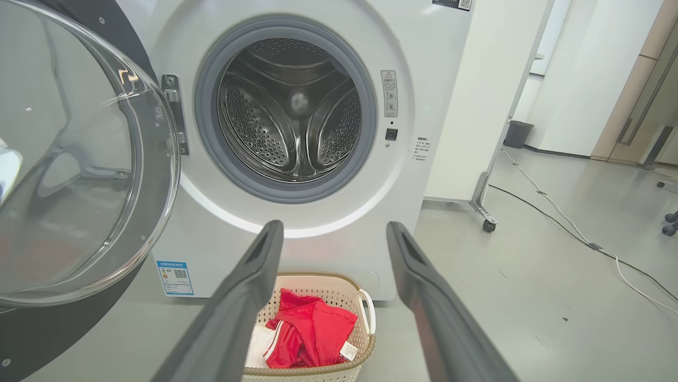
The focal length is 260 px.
[INFO] nearest to cam (the washing machine @ (434, 79)|point (588, 249)): the washing machine @ (434, 79)
[INFO] point (568, 37) depth beyond point (611, 188): 534 mm
[INFO] point (588, 249) to the washing machine @ (434, 79) dist: 1239 mm
[INFO] nearer to lens (point (485, 38) / point (213, 257)): point (213, 257)
